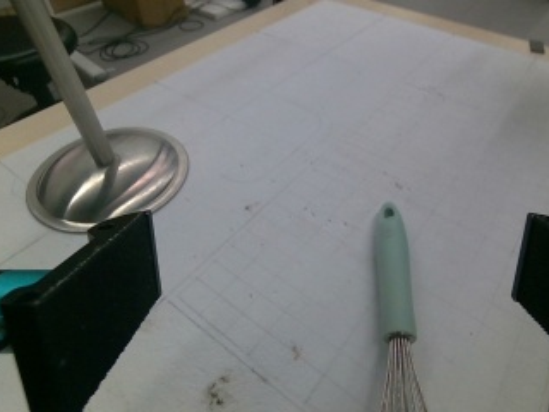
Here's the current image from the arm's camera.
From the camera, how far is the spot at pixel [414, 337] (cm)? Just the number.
23.0
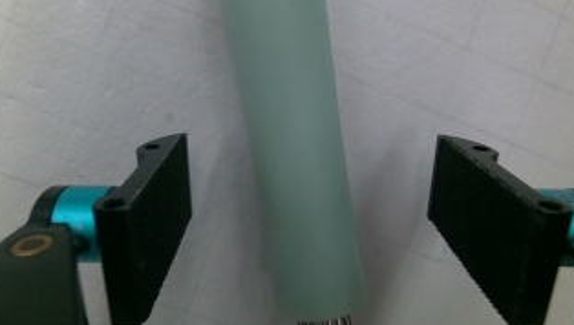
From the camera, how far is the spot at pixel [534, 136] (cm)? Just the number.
12.0
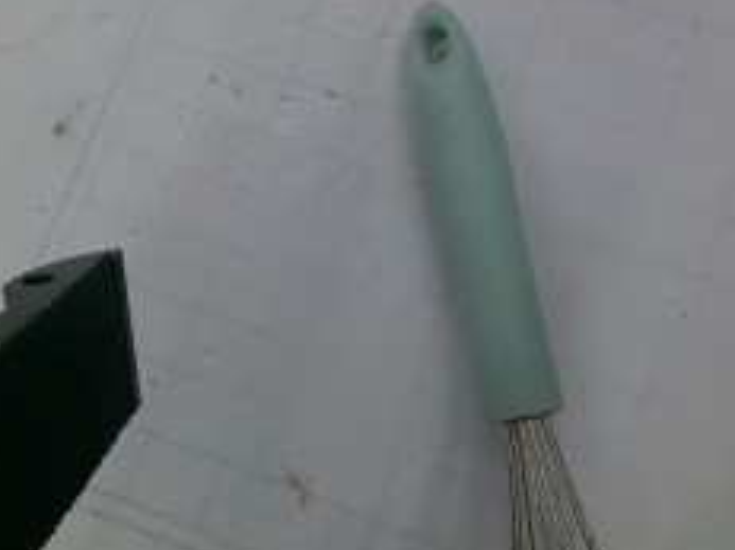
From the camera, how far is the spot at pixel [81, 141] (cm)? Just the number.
22.5
